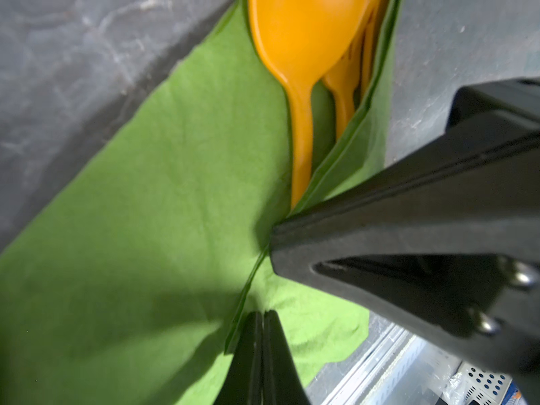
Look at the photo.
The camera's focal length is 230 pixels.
how much sideways and how much vertical for the gripper to target the orange spoon at x=303, y=32
(in m) A rough figure will do. Format: JSON Positive means right and up.
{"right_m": 0.01, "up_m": 0.10}

How far forward is the orange spoon at x=303, y=32, measured from the fingertips along where the gripper points? (in m) A rough figure will do. Format: JSON
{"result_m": 0.02}

